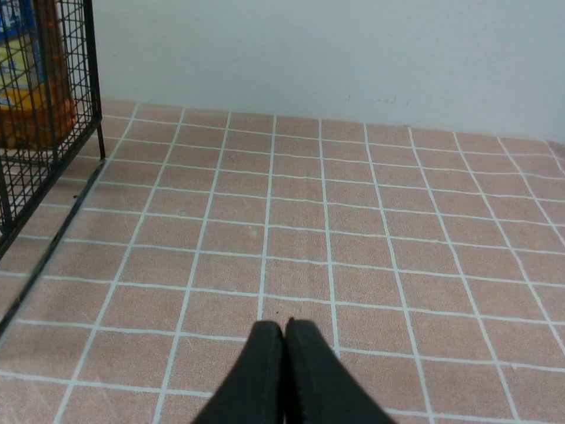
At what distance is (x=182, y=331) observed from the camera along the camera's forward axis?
0.326 meters

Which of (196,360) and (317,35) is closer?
(196,360)

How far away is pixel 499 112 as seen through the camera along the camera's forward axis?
582mm

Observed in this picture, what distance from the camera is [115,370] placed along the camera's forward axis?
298 mm

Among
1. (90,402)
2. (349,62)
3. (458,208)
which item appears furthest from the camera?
(349,62)

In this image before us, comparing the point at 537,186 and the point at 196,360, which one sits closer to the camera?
the point at 196,360

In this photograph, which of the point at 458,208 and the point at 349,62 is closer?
the point at 458,208

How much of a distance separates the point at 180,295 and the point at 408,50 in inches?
13.81

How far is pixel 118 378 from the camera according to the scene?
29.3 centimetres

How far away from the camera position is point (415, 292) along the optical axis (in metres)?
0.374

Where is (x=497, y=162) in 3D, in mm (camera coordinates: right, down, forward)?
(215, -50, 545)

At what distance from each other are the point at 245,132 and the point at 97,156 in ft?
0.495

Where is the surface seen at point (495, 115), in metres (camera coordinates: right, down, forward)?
(0.229, -0.103, 0.585)

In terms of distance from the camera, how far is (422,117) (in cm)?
58.9

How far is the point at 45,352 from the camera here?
0.997ft

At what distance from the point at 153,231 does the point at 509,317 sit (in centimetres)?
26.2

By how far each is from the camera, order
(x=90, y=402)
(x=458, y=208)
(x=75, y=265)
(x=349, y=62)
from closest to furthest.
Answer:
(x=90, y=402) < (x=75, y=265) < (x=458, y=208) < (x=349, y=62)

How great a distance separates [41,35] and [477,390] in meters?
0.383

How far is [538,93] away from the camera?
22.41 inches

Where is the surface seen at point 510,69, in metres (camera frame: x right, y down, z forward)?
(0.231, -0.144, 0.555)

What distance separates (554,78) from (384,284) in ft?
1.088

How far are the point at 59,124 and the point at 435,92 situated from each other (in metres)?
0.374

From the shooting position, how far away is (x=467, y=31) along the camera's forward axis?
534mm
